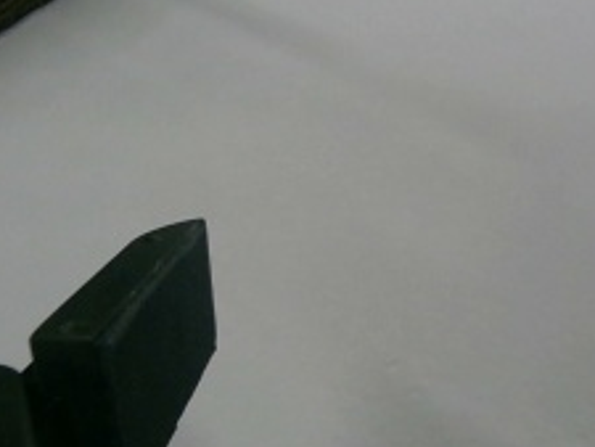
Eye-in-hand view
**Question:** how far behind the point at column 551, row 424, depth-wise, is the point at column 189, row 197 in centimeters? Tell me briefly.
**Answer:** The point at column 189, row 197 is farther by 8 cm.

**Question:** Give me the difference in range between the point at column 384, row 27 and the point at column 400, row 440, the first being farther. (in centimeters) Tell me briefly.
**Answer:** Roughly 10 cm farther from the camera.

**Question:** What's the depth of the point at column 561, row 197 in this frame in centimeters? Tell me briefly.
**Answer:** It's roughly 20 cm from the lens.

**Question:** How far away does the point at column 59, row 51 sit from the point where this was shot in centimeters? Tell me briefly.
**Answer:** Roughly 32 cm.

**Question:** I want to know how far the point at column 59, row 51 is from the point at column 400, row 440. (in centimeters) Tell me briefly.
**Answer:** It comes to 26 cm.

